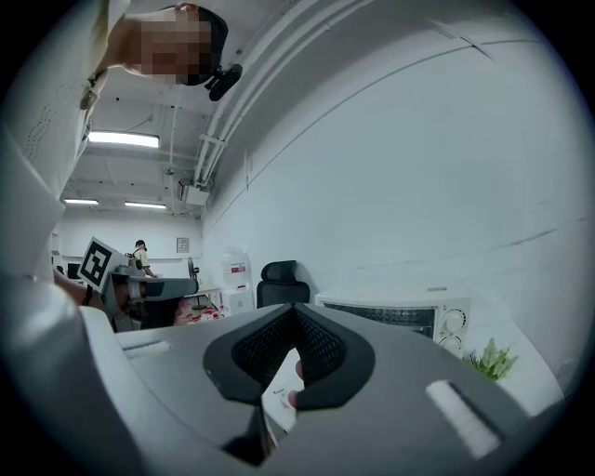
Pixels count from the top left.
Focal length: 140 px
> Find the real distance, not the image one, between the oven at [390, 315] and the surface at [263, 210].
1.32 m
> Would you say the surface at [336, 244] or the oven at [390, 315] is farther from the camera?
the surface at [336, 244]
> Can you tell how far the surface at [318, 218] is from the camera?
0.89 m
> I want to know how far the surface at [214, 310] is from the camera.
1.80 m
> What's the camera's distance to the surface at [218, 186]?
2.95 m
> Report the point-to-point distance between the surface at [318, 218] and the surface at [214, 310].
2.08 m
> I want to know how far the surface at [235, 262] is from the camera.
1.53 m
